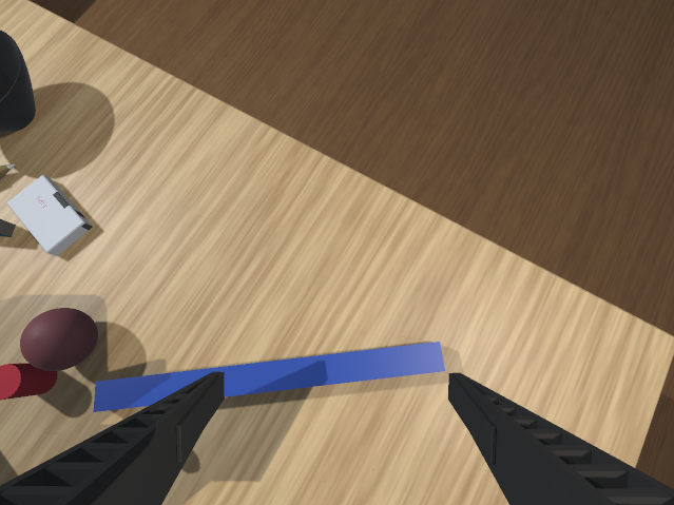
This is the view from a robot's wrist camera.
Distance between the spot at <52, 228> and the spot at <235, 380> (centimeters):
19
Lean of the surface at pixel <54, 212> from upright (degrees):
90
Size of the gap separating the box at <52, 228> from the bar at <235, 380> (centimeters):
11
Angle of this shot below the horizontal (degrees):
74
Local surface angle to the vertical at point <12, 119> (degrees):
33
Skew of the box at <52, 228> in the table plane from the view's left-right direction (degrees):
44
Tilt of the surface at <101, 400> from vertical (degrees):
90
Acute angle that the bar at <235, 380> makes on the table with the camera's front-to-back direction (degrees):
88
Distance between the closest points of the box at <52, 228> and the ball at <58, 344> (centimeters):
5
